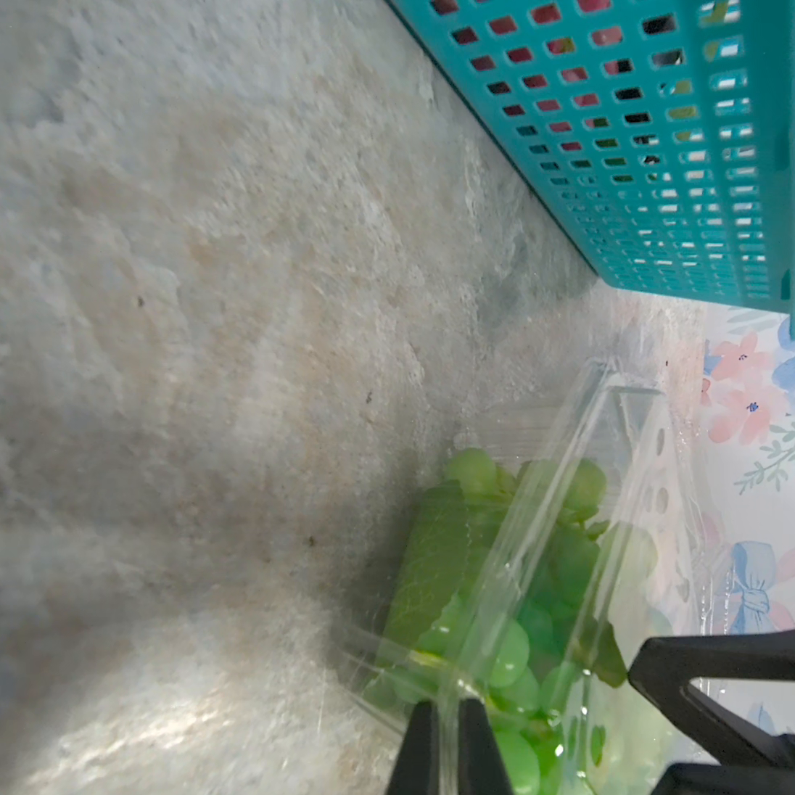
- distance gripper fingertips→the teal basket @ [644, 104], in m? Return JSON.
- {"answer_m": 0.168}
